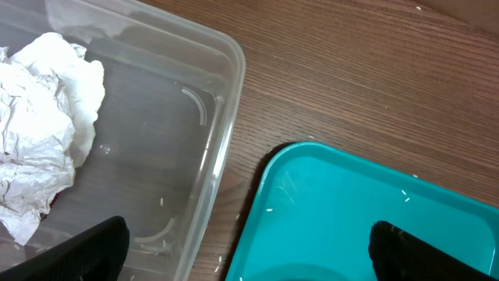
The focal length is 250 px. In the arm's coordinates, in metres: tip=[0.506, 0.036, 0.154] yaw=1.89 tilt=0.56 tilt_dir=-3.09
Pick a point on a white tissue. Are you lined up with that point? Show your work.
White tissue: pixel (43, 133)
Spot straight below the gripper: (223, 189)
Error right in the image: about -0.131 m
Error up in the image: about 0.046 m
Image right, in the arm's axes = (cos(yaw), sin(yaw)) = (cos(1.89), sin(1.89)) = (-0.314, 0.949)
Image up, in the arm's axes = (-sin(yaw), cos(yaw)) = (-0.949, -0.314)
Move = error right * image right + error up * image up = -0.131 * (-0.314, 0.949) + 0.046 * (-0.949, -0.314) = (-0.003, -0.139) m
Target = tip + move = (0.506, 0.036) + (-0.003, -0.139) = (0.503, -0.103) m
Length of the move = sqrt((-0.003)^2 + (-0.139)^2) = 0.139 m
Lined up (within 0.02 m)? 0.139 >= 0.02, so no
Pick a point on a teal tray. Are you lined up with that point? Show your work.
Teal tray: pixel (351, 204)
Spot straight below the gripper: (223, 189)
Error right in the image: about 0.132 m
Error up in the image: about -0.017 m
Image right, in the arm's axes = (cos(yaw), sin(yaw)) = (cos(1.89), sin(1.89)) = (-0.314, 0.949)
Image up, in the arm's axes = (-sin(yaw), cos(yaw)) = (-0.949, -0.314)
Move = error right * image right + error up * image up = 0.132 * (-0.314, 0.949) + (-0.017) * (-0.949, -0.314) = (-0.025, 0.131) m
Target = tip + move = (0.506, 0.036) + (-0.025, 0.131) = (0.481, 0.167) m
Length of the move = sqrt((-0.025)^2 + 0.131^2) = 0.133 m
Lined up (within 0.02 m)? 0.133 >= 0.02, so no
